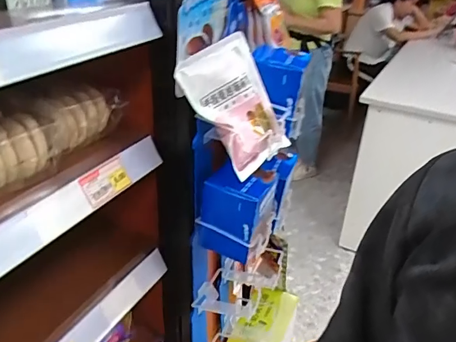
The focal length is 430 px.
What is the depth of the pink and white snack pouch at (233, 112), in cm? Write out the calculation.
Endpoints: (201, 50), (263, 163)
Actual size ≈ 17.0 cm
Size in pixels = √((263 - 201)² + (163 - 50)²) = 129 px
Depth = focal length × actual size / size in pixels = 430 × 17.0 / 129 = 56.7 cm
